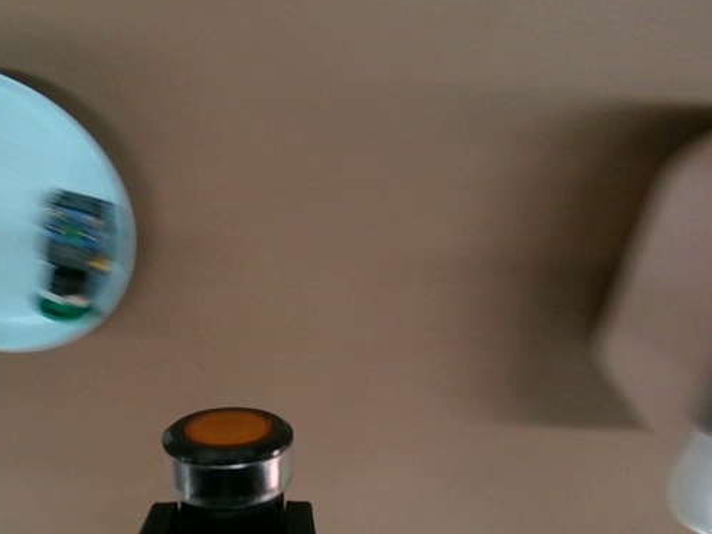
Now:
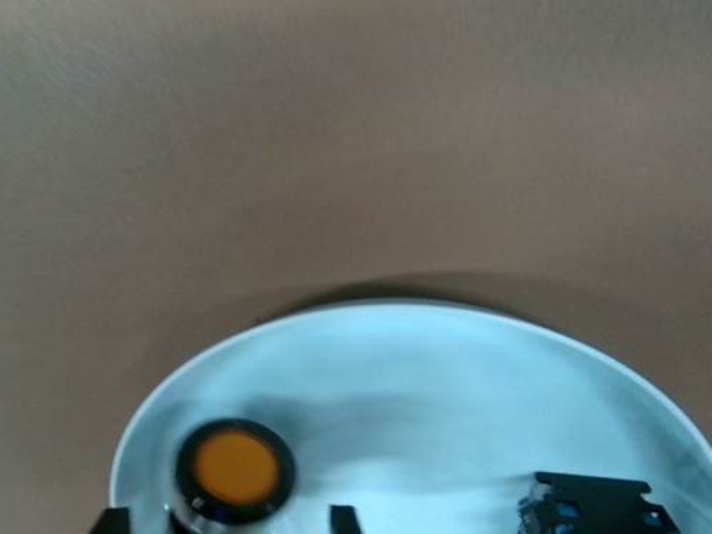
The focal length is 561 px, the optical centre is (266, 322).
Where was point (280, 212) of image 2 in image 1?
out of view
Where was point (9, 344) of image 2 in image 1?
out of view
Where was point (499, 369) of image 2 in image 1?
[37, 124]
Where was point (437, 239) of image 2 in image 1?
[6, 52]
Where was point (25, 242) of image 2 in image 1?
out of view
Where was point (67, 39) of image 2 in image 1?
out of view
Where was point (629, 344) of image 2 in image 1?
[95, 123]
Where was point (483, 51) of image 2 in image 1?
out of view
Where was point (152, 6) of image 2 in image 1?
out of view
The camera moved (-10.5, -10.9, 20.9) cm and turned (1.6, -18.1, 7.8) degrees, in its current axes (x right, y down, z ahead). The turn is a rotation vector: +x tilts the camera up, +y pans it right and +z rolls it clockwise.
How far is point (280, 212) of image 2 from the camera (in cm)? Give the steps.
Match in image 1: out of view, so can't triangulate
Estimated depth: about 14.7 cm
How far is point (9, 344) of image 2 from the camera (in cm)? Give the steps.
Match in image 1: out of view, so can't triangulate
Estimated depth: about 18.7 cm
